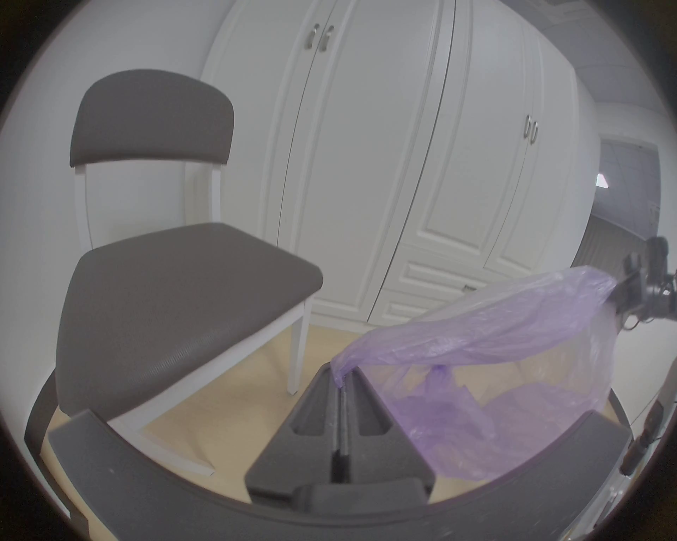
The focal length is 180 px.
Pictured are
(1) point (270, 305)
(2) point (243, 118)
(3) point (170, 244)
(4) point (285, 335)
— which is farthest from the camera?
(4) point (285, 335)

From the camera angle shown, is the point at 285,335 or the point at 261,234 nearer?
the point at 261,234

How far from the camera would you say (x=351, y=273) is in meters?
0.65

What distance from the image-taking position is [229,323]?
167 mm

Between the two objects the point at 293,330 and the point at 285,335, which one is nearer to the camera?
the point at 293,330

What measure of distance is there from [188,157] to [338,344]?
78.5 cm

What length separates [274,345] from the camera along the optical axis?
64.1 centimetres

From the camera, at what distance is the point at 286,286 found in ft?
0.83

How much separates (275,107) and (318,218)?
1.223 feet

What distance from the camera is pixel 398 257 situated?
61.5cm

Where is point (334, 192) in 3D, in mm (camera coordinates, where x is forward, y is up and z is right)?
(528, 239, -12)

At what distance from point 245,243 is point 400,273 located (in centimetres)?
51.2

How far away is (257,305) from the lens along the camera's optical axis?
20.2cm

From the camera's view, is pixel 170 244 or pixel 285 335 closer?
pixel 170 244

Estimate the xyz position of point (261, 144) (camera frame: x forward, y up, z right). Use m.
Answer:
(0.462, 0.384, -0.234)

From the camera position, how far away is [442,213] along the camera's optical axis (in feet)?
1.77

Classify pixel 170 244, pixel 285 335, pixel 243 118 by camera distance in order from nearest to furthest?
1. pixel 170 244
2. pixel 243 118
3. pixel 285 335

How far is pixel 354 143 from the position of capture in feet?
1.51

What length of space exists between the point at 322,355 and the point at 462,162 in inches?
32.71

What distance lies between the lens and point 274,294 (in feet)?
0.75

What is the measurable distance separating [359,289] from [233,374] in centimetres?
52.9

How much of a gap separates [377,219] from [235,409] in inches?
28.03

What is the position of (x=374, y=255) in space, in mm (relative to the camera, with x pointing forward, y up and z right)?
(617, 55, 125)
